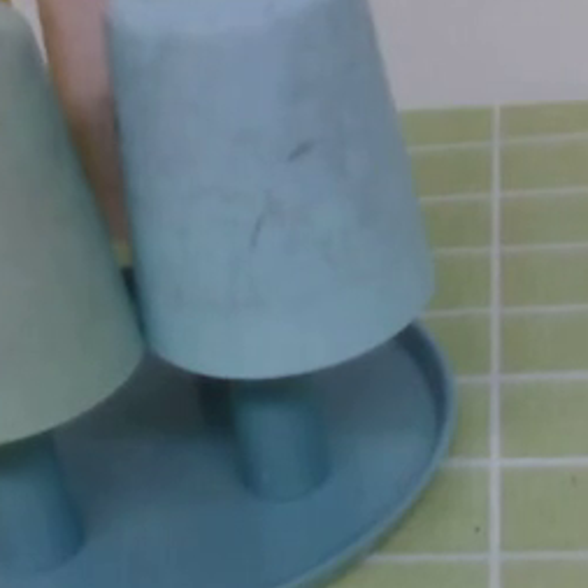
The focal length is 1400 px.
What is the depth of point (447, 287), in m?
0.484
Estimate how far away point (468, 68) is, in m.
0.576
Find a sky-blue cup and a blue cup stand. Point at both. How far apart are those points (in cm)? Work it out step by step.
Sky-blue cup: at (259, 159), depth ≈ 30.8 cm
Blue cup stand: at (173, 577), depth ≈ 38.5 cm
Difference in the image plane ≈ 9.9 cm
Depth difference = 38.5 − 30.8 = 7.7 cm
Straight-line distance = √(difference in the image plane² + depth difference²) = √(9.9² + 7.7²) = 12.5 cm
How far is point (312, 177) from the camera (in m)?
0.311
